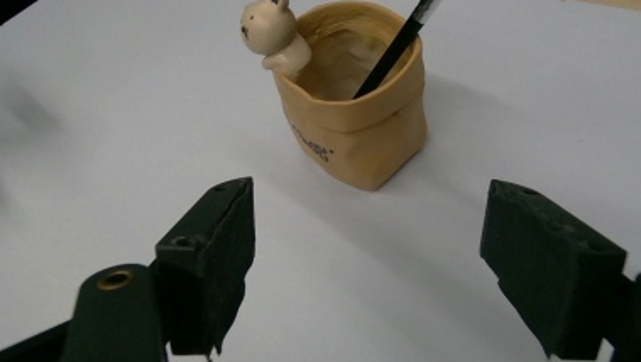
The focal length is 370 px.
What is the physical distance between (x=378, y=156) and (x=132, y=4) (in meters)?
0.396

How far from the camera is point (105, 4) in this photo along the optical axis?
45.1cm

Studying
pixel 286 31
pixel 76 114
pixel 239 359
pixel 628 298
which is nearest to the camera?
pixel 628 298

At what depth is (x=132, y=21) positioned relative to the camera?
1.341ft

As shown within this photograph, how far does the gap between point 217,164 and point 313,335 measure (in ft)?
0.448

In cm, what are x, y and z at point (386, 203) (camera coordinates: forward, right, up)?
(20.9, 3.8, -1.3)

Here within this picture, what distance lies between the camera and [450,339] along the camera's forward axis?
0.542ft

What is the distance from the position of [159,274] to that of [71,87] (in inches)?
15.44

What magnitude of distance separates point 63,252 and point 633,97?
1.233 feet

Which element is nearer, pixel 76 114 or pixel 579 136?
pixel 579 136

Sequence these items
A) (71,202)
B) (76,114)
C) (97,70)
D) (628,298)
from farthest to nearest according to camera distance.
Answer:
(97,70)
(76,114)
(71,202)
(628,298)

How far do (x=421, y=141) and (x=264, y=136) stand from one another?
0.111 meters

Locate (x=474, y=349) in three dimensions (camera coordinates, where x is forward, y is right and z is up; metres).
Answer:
(0.161, 0.068, -0.074)

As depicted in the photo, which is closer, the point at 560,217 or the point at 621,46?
the point at 560,217

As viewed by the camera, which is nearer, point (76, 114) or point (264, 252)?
point (264, 252)

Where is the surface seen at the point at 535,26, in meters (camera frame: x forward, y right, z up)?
(0.248, 0.150, 0.108)

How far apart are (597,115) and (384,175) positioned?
0.415ft

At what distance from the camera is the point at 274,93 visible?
28.2cm

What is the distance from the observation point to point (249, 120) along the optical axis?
0.902 feet

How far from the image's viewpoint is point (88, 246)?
257 millimetres

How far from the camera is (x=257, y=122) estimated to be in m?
0.271

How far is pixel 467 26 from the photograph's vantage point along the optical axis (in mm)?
266

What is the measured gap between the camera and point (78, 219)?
0.897ft
